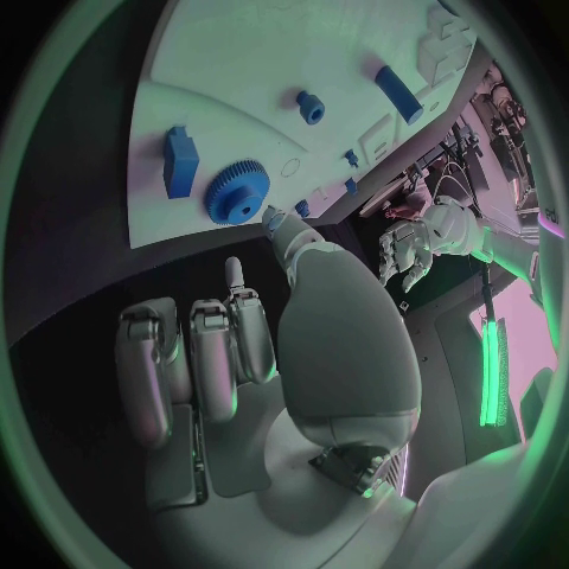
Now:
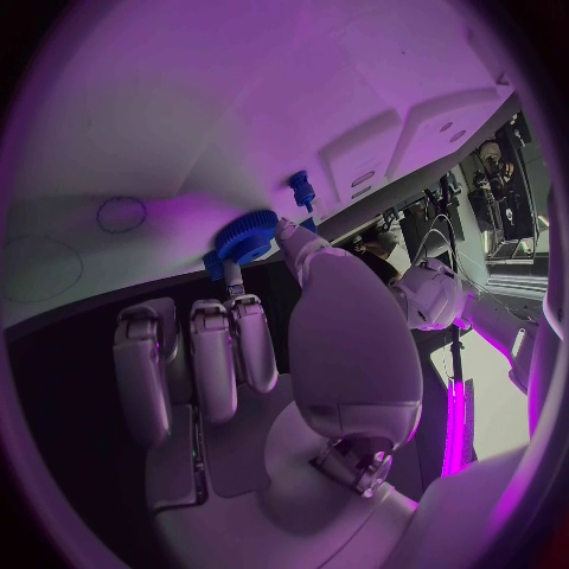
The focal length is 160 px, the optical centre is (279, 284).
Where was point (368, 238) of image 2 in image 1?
[396, 203]
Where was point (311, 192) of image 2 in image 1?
[355, 158]
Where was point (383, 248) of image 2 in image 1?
[413, 209]
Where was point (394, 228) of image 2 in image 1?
[420, 187]
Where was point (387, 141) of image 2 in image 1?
[388, 127]
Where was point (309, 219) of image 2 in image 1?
[351, 178]
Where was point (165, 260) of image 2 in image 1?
[280, 202]
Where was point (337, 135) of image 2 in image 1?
[365, 131]
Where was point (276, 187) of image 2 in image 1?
[339, 158]
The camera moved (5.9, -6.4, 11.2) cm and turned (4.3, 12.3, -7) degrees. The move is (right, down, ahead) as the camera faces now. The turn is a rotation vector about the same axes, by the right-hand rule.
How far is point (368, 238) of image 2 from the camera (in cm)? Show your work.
Match in image 1: (396, 203)
Lens distortion: too large to triangulate
Depth ≈ 182.9 cm
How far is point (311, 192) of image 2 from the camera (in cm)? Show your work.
Match in image 1: (355, 158)
Lens distortion: too large to triangulate
Depth ≈ 9.8 cm
